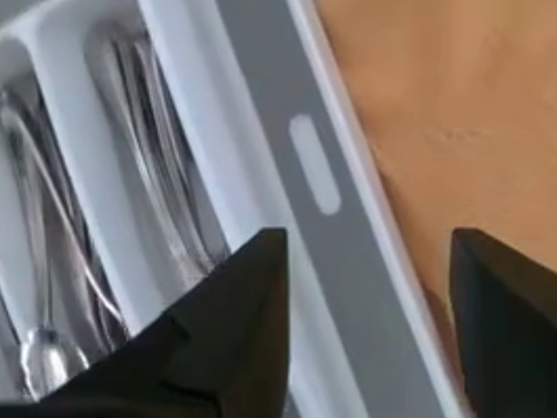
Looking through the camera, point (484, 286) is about 9 cm away.
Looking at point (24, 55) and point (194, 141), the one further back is point (24, 55).
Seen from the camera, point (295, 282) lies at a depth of 29 cm.
